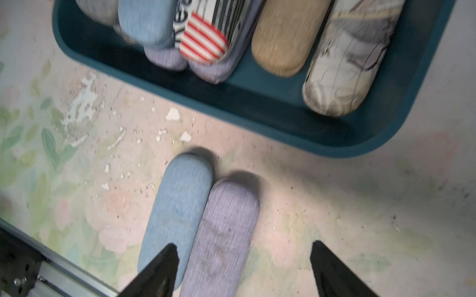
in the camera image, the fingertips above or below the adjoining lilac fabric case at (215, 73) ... below
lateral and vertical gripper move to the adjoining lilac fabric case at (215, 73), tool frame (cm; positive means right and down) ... (-2.7, -7.7)
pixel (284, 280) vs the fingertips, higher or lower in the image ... lower
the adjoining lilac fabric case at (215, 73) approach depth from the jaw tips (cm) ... 14.3
